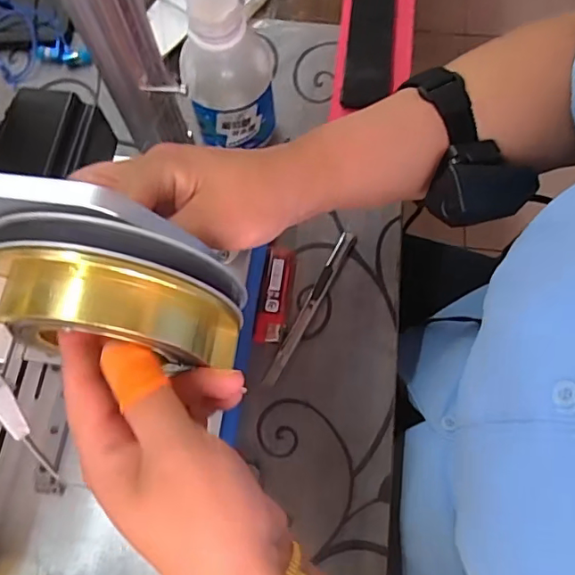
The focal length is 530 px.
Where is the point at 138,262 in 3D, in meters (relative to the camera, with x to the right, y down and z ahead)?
(-0.059, -0.010, 0.213)

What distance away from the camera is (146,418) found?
220 millimetres

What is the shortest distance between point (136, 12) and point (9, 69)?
0.976ft

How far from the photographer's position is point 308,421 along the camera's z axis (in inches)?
15.03

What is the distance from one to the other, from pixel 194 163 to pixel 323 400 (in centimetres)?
19.9

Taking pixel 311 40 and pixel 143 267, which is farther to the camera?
pixel 311 40

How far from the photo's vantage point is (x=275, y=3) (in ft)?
1.734

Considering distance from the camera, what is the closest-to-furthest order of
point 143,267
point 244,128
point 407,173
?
point 143,267 → point 407,173 → point 244,128

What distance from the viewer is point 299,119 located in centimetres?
47.5

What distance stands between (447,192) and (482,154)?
37mm

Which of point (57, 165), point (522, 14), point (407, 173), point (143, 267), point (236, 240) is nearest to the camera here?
point (143, 267)

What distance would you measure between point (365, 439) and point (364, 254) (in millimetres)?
148

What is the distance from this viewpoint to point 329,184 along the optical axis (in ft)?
1.008

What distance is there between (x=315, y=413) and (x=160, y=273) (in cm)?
20.7

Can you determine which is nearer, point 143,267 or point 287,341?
point 143,267

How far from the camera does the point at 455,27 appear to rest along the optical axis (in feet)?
5.085

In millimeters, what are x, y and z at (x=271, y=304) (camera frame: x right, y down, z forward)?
(-12, 13, 405)

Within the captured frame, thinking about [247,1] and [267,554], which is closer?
[267,554]

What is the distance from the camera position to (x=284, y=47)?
1.675ft

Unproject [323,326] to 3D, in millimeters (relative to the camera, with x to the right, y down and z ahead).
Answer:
(28, 30, 404)

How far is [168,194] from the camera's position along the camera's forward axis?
10.81 inches

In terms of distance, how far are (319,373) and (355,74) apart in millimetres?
265

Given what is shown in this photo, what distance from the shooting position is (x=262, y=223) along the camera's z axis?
288mm
